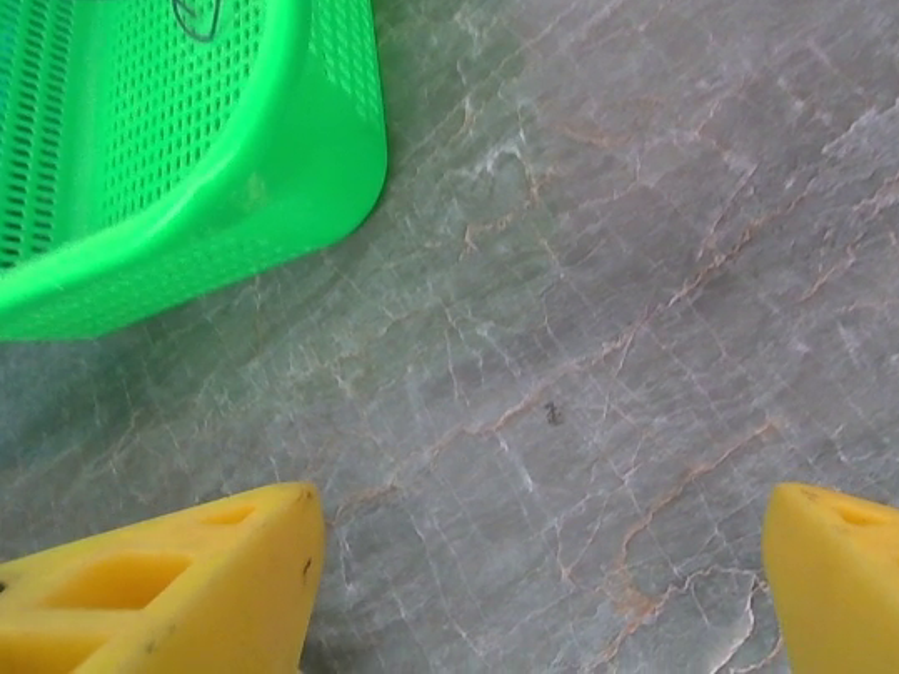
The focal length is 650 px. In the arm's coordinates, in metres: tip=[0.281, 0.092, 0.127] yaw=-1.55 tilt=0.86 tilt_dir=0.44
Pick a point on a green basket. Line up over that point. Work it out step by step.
Green basket: pixel (172, 164)
Going straight down, the gripper lands at: (709, 495)
Gap right in the image ≈ -0.251 m
Gap up in the image ≈ 0.155 m
Image right, in the arm's axes = (cos(yaw), sin(yaw)) = (cos(-1.55), sin(-1.55)) = (0.021, -1.000)
Image up, in the arm's axes = (-sin(yaw), cos(yaw)) = (1.000, 0.021)
Move = gap right × image right + gap up × image up = -0.251 × (0.021, -1.000) + 0.155 × (1.000, 0.021) = (0.150, 0.254) m
New position = tip + move = (0.281, 0.092) + (0.150, 0.254) = (0.431, 0.346) m
Distance to move = √(0.150² + 0.254²) = 0.295 m
Already lined up (within 0.02 m)? 0.295 ≥ 0.02, so no
